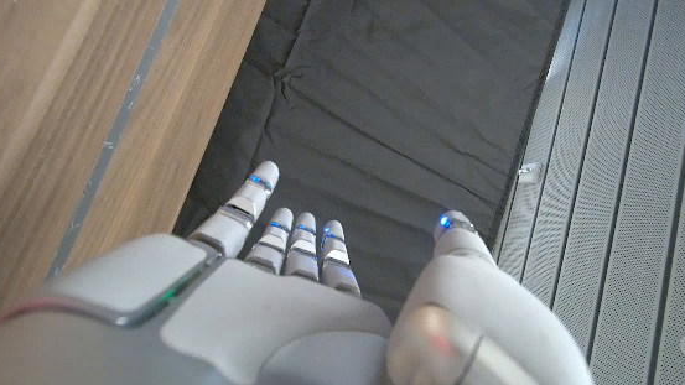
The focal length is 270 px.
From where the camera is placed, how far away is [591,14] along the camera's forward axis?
176.1 centimetres

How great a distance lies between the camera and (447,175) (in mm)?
824

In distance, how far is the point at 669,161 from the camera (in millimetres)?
1086

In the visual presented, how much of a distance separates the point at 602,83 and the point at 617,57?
136 mm

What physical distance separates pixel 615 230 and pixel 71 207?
1.748 m

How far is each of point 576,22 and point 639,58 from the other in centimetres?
66.8

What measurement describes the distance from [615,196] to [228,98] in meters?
1.662

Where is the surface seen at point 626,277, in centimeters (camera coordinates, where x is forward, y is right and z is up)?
(107.1, 118.7, -33.1)

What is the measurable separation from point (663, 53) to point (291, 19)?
1.758 metres

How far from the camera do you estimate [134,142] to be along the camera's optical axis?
30.1cm

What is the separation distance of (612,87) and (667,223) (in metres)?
0.784

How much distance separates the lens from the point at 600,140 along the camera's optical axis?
140.1 centimetres

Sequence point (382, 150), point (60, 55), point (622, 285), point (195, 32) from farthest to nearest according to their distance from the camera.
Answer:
1. point (622, 285)
2. point (382, 150)
3. point (195, 32)
4. point (60, 55)

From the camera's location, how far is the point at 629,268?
1.073 meters

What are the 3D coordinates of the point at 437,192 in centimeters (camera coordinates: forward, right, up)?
(81.0, 28.8, -0.2)

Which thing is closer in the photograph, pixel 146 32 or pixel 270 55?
pixel 146 32

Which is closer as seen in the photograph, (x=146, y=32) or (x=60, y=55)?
(x=60, y=55)

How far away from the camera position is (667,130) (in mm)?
1135

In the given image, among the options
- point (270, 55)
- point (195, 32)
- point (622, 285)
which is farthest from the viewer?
point (622, 285)

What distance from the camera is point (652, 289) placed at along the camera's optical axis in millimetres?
984

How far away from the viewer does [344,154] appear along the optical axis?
2.345ft

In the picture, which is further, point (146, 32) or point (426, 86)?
point (426, 86)

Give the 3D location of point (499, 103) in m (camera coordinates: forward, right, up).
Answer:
(0.885, 0.514, 0.266)
